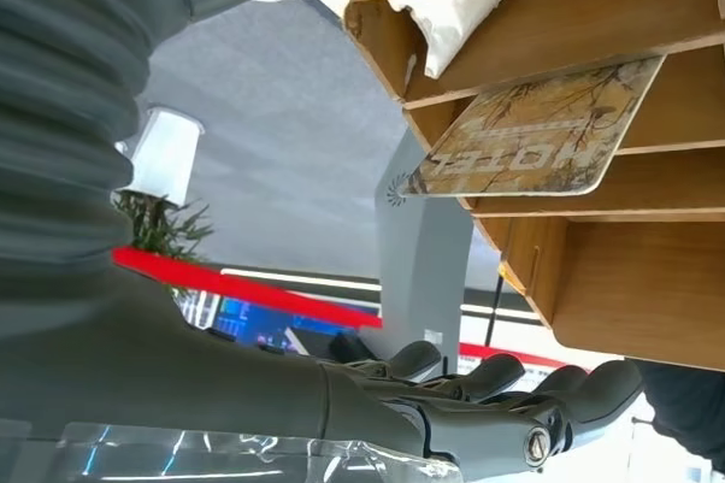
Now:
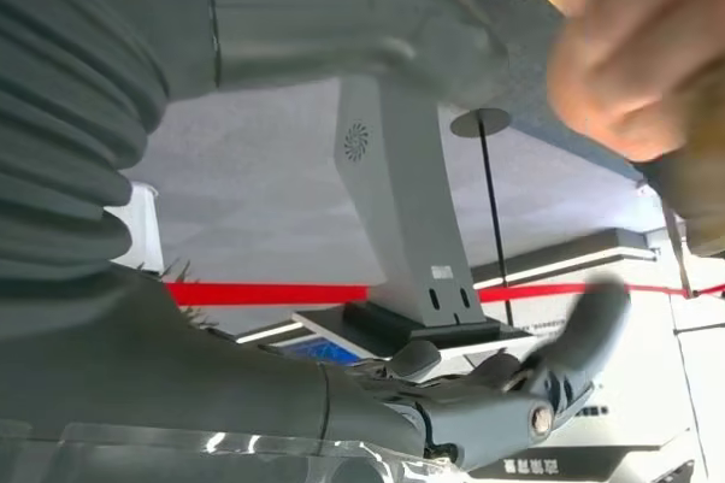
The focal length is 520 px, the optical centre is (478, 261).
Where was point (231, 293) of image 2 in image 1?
[240, 288]
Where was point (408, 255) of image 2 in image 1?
[409, 313]
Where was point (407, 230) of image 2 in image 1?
[416, 289]
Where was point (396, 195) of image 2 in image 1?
[418, 253]
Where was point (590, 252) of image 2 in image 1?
hidden
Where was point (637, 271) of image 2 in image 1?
hidden
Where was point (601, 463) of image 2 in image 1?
out of view
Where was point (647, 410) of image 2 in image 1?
out of view
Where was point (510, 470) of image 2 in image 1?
out of view
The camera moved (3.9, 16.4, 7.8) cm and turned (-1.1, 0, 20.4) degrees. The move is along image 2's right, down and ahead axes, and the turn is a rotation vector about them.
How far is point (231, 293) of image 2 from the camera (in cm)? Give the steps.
Same point in image 1: (240, 288)
Lens distortion: small
With the camera's turn undone = (240, 288) rotated by (1.1, 0, -20.4) degrees = (263, 359)
Shift in y = 359 - 293 = 66 px
Pixels from centre = 359 - 261 = 98 px
Depth = (focal length × move down - pixels from centre × move ahead) / shift = (520 × 16.4 - 98 × 7.8) / 66 = (8528 - 764.4) / 66 = 7763.6 / 66 = 117.6 cm
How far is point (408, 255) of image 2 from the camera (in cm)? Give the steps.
Same point in image 1: (409, 313)
Lens distortion: small
With the camera's turn undone = (409, 313) rotated by (1.1, 0, -20.4) degrees = (430, 324)
Shift in y = 324 - 255 = 69 px
Pixels from centre = 324 - 261 = 63 px
Depth = (focal length × move down - pixels from centre × move ahead) / shift = (520 × 16.4 - 63 × 7.8) / 69 = (8528 - 491.4) / 69 = 8036.6 / 69 = 116.5 cm
